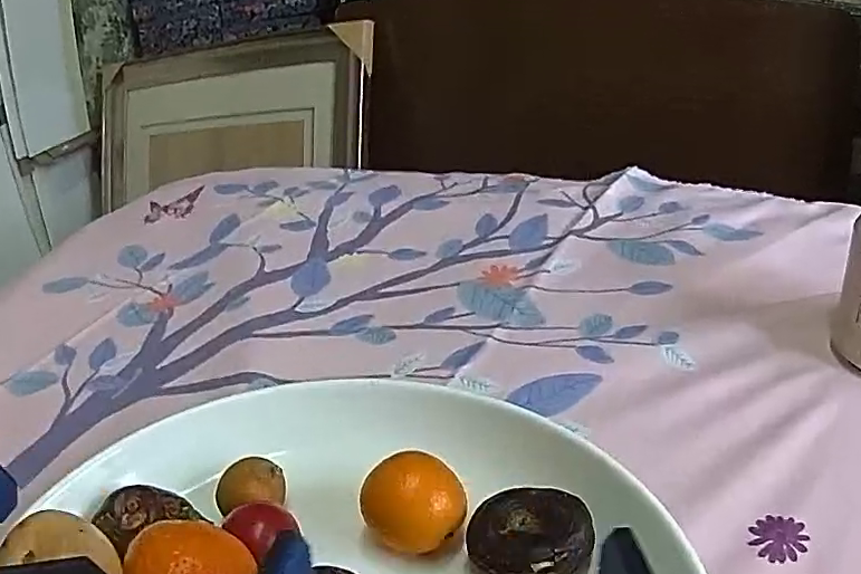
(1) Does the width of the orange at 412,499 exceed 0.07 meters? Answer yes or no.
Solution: No
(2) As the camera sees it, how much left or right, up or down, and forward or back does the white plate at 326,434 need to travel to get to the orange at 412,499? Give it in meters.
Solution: Right by 0.039 meters, down by 0.017 meters, back by 0.052 meters
